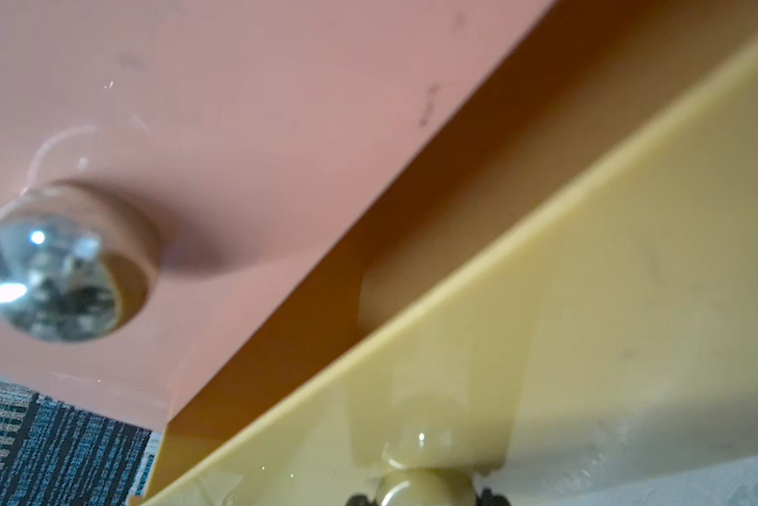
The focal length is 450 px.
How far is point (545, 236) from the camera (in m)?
0.042
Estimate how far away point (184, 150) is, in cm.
7.0
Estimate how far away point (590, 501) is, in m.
0.213
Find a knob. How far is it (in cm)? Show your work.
Location: (67, 247)
Edges: (29, 335), (101, 191)
Span in pixels = sqrt((101 - 29)^2 + (335 - 191)^2) = 161 px
Real span ≈ 2.5 cm
Depth = focal length * real span / span in pixels = 450 * 2.5 / 161 = 7.0 cm
